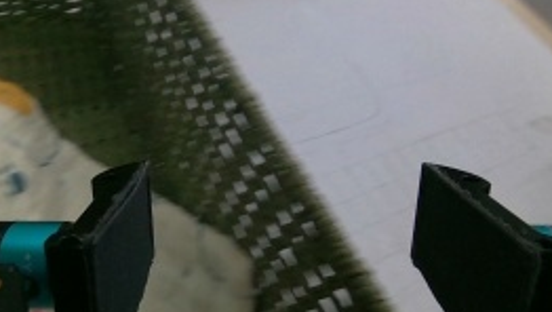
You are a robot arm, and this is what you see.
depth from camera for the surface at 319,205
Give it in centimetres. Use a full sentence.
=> From the lens, the surface at 319,205 is about 16.5 cm away.
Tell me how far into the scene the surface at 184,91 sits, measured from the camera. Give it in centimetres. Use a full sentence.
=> The estimated depth of the surface at 184,91 from the camera is 22.4 cm.
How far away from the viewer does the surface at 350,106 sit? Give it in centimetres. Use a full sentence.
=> The estimated depth of the surface at 350,106 from the camera is 39.9 cm.
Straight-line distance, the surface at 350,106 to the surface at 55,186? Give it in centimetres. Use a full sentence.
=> In the real scene, the surface at 350,106 and the surface at 55,186 are separated by 24.8 cm, point to point.
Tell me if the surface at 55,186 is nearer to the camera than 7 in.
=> no
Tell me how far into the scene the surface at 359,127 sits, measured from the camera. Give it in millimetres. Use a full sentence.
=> The surface at 359,127 sits 387 mm from the camera.
